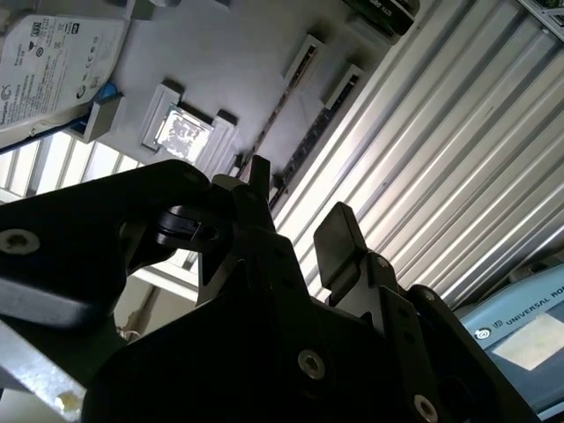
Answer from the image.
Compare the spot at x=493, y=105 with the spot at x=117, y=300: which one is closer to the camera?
spot at x=117, y=300
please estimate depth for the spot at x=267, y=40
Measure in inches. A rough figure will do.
10
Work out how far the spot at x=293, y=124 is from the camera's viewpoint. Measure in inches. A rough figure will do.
11
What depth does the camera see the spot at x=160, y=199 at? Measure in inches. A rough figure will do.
4
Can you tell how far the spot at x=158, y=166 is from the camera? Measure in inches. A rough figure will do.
4
